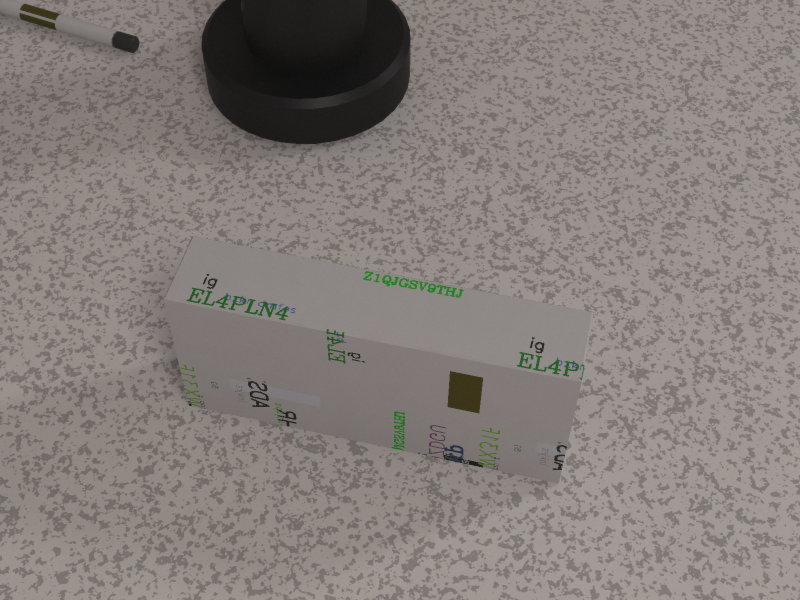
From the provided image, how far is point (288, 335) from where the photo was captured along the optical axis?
0.512m

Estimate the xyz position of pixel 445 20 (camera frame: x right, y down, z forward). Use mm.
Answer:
(29, -178, 762)

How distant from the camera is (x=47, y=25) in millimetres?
748

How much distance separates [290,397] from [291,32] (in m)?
0.218

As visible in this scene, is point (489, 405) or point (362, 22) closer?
point (489, 405)

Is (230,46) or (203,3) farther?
(203,3)

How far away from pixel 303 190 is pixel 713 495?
0.907 ft

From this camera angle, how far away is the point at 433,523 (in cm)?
54.2

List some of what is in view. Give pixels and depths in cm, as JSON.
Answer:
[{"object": "box", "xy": [378, 357], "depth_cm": 50.9}]

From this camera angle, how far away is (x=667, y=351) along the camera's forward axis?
0.602 metres

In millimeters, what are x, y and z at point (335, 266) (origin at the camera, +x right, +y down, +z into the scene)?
(-28, -15, 524)

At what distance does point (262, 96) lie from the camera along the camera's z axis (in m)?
0.667

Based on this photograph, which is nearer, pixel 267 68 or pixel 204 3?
pixel 267 68

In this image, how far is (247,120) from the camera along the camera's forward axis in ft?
2.244

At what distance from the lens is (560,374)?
49.0cm

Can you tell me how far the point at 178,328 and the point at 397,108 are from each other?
0.242 metres

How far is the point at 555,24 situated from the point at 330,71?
0.548 feet

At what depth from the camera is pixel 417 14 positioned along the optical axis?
765 millimetres
